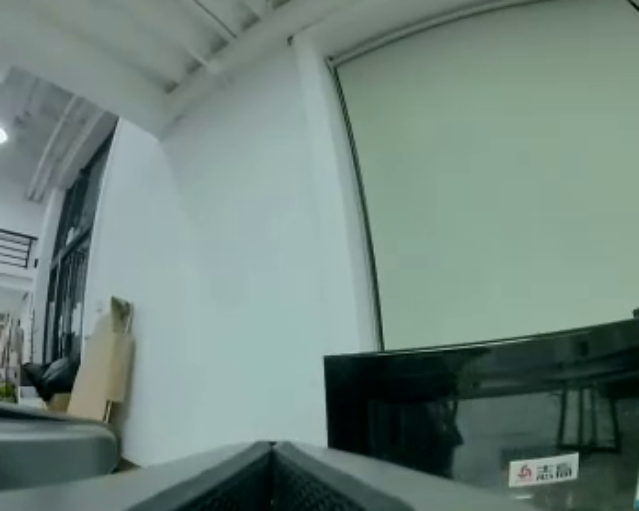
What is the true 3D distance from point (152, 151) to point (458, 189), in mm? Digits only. 2078
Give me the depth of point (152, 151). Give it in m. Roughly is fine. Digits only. 1.89
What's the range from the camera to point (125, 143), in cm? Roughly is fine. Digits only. 230
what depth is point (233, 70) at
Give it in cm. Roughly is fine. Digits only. 158
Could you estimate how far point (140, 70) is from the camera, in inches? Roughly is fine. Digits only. 61
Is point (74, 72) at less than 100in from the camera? Yes.
